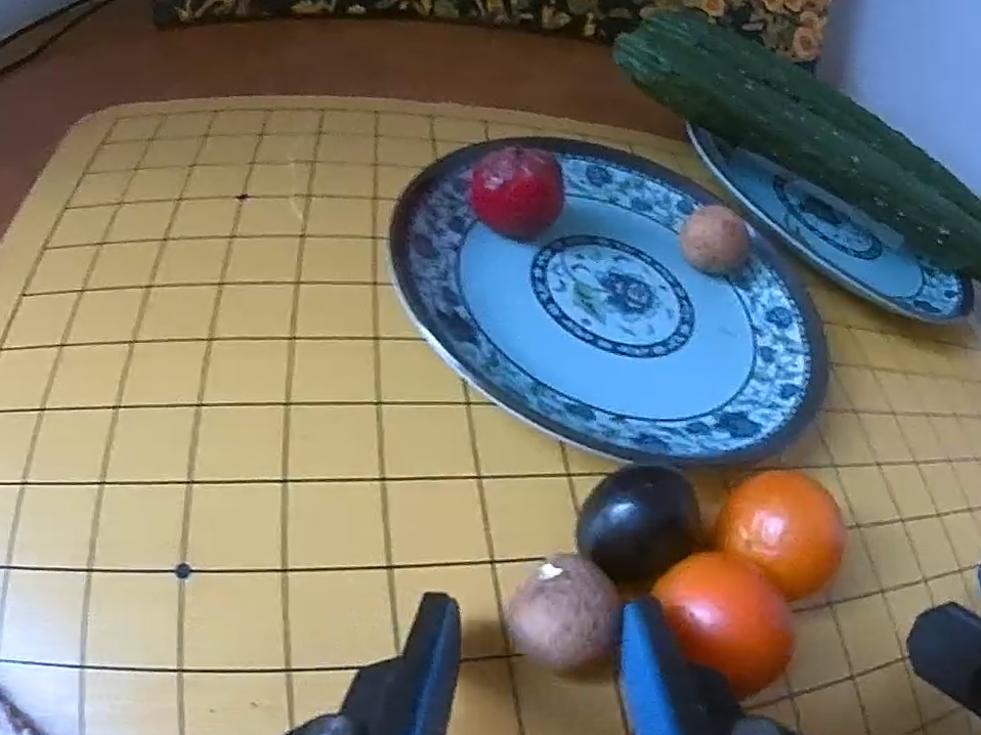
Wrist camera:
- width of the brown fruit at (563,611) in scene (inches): 0.9
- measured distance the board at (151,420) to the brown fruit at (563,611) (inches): 4.3
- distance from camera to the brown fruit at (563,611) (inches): 4.7
